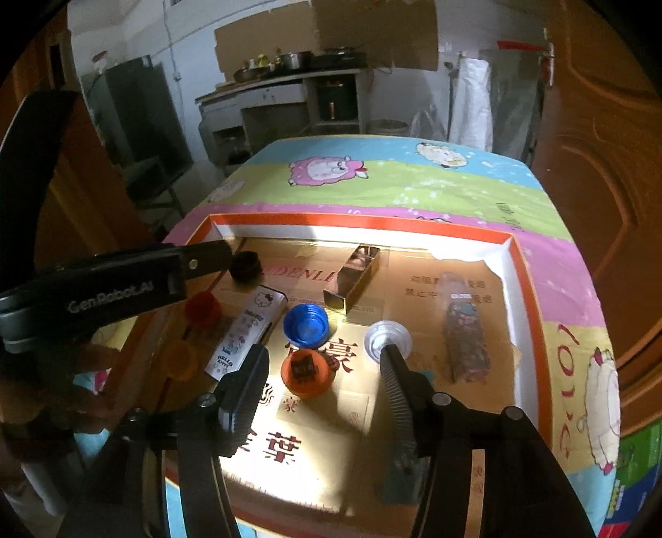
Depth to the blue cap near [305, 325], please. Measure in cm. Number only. 16.9
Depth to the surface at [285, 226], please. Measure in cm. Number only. 23.5
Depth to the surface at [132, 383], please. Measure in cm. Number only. 15.3
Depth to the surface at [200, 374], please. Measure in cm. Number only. 16.3
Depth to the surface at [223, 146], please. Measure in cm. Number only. 173.4
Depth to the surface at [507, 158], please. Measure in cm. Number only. 36.4
